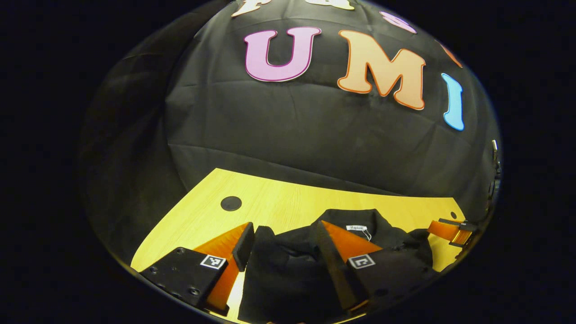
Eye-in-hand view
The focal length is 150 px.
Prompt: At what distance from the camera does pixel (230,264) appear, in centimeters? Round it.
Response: Measured from the camera, pixel (230,264) is 6 cm away.

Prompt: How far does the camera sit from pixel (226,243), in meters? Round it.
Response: The distance between the lens and pixel (226,243) is 0.09 m.

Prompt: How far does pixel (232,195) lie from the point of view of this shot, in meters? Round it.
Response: Pixel (232,195) lies at roughly 0.32 m from the camera.

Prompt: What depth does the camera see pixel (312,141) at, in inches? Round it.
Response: Along the camera's viewing axis, pixel (312,141) is 18 in out.

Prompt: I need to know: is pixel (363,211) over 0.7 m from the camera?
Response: No.

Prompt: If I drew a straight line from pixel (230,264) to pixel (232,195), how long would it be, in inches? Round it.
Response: Taking depth into account, pixel (230,264) and pixel (232,195) are 11 in apart.

